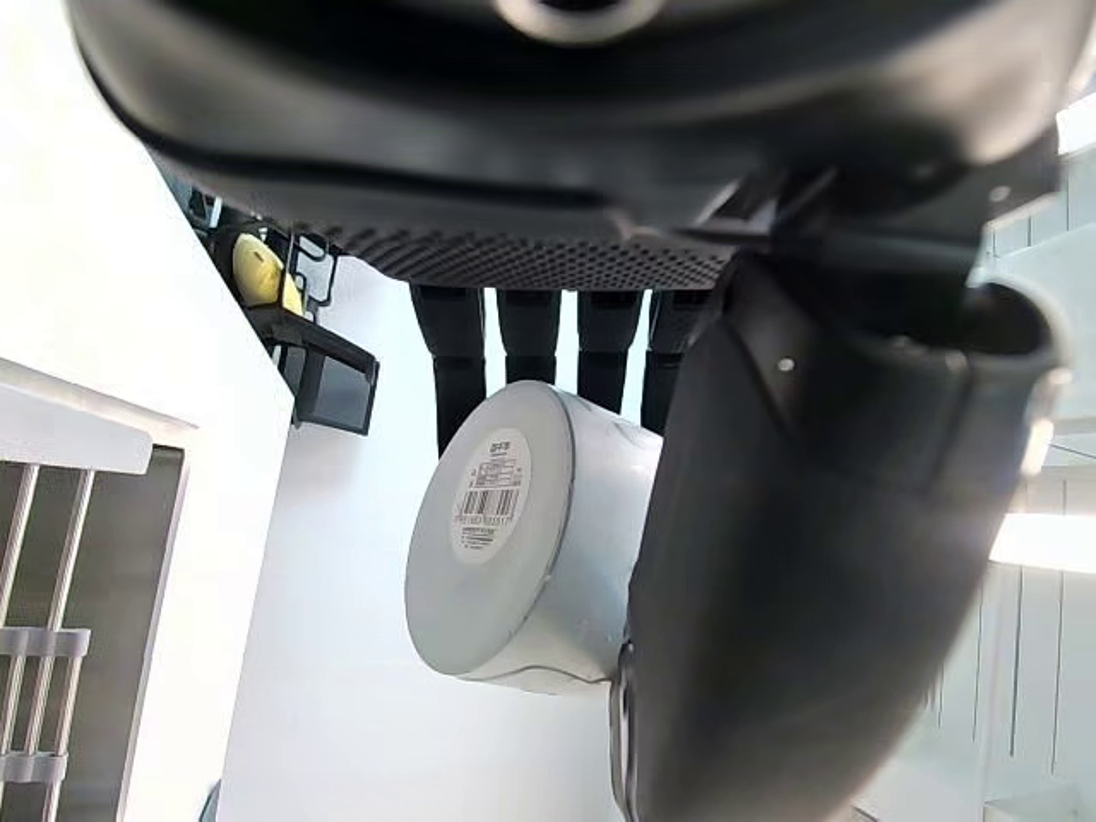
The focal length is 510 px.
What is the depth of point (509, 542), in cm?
10.0
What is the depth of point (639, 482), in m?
0.103
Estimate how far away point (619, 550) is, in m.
0.095
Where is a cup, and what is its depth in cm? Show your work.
Pixel: (512, 533)
Edge pixels: (497, 684), (556, 388)
Size in the image = sqrt((556 - 497)**2 + (684 - 388)**2) = 302 px
Real size ~ 6.0 cm
Distance from the camera = focal length * real size / size in the image = 510 * 6.0 / 302 = 10.1 cm
